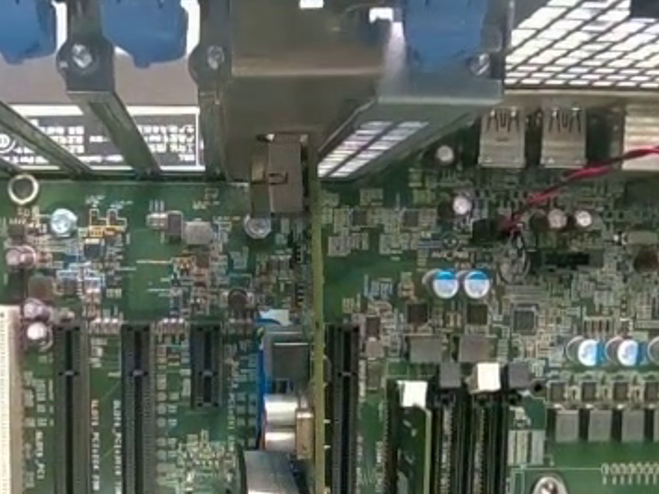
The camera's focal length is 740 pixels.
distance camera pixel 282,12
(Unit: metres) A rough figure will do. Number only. 0.12
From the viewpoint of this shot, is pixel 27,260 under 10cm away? no
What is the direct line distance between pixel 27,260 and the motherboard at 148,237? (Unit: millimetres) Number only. 36
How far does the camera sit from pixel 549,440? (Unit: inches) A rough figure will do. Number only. 9
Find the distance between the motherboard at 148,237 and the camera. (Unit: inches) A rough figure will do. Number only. 9
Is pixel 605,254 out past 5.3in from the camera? yes
